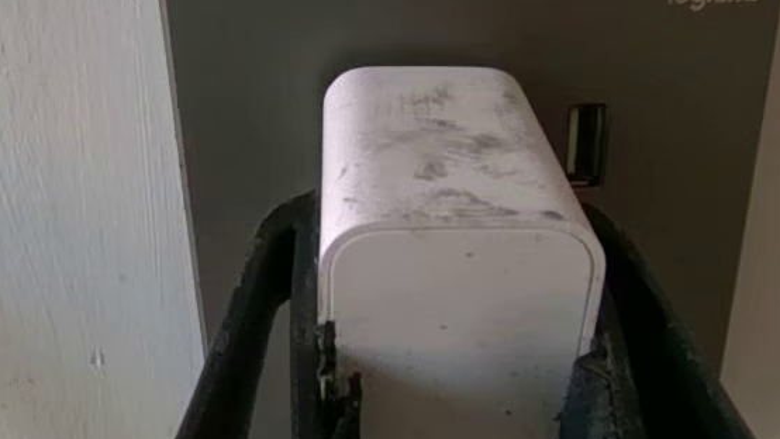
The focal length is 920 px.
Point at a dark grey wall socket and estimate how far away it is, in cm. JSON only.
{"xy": [245, 73], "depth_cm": 13.7}
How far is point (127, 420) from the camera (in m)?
0.170
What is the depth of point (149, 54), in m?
0.144
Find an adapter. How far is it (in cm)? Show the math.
Location: (458, 313)
Edge pixels: (335, 335), (593, 335)
Size in pixels = 593 − 335 = 258 px
Physical size ≈ 2.9 cm
Depth = focal length × physical size / size in pixels = 920 × 2.9 / 258 = 10.3 cm
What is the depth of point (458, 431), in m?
0.110
